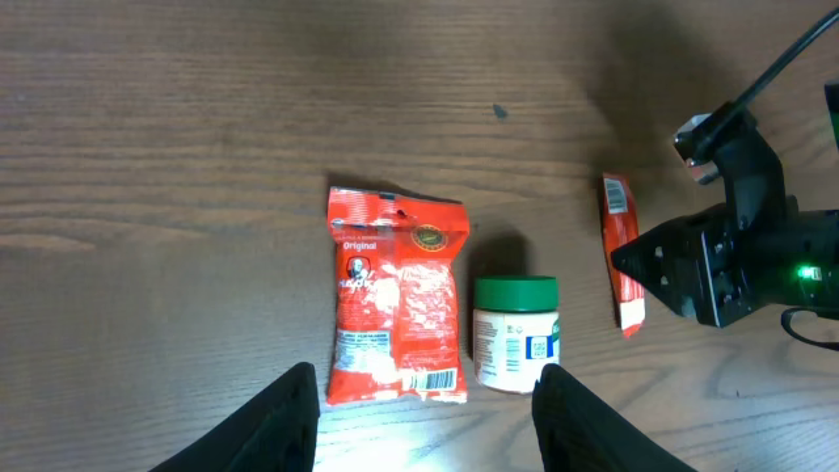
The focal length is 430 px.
What's the forward offset of the green ribbed lid @ (522, 294) from the fingertips along the tool axis in metres?
0.193
Give the distance from the end effector fingertips to the barcode @ (616, 197). Measure in metres.
0.360
Sighting down the gripper, is the thin red crinkly packet @ (400, 235) within 0.04 m of that line?
no
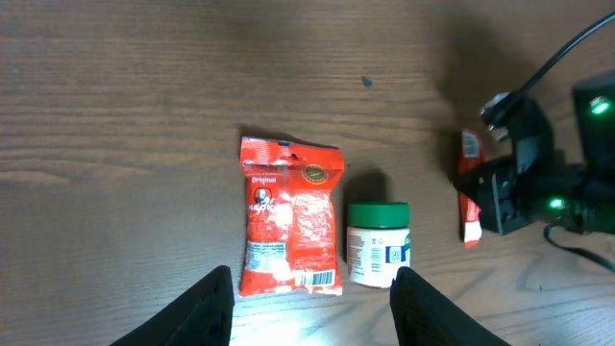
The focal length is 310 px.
What's the forward offset of the green ribbed lid @ (370, 214) from the fingertips along the tool axis in metres?
0.196
Give the distance from the end effector fingertips to the barcode @ (319, 278). Measure in metres.
0.246
